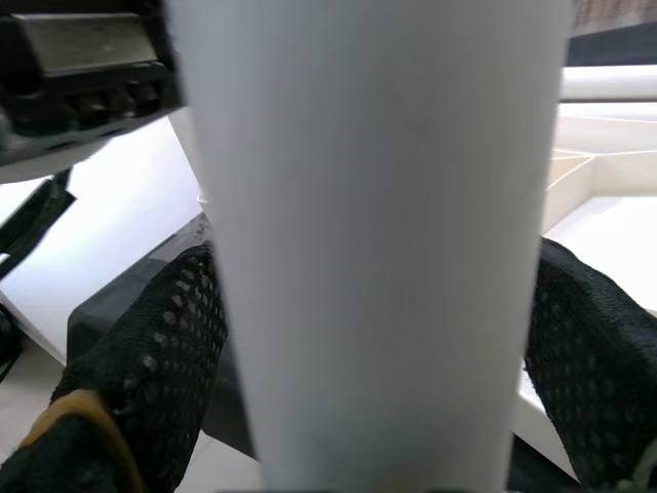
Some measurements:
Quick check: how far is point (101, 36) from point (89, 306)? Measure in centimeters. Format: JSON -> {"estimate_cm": 42.4}
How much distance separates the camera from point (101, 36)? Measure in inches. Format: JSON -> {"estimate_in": 3.0}
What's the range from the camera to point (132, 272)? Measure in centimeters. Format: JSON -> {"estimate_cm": 46.9}
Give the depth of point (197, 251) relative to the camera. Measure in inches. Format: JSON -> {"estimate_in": 3.2}
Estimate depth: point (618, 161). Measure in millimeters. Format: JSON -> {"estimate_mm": 304}
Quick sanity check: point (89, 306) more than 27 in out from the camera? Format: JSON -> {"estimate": false}
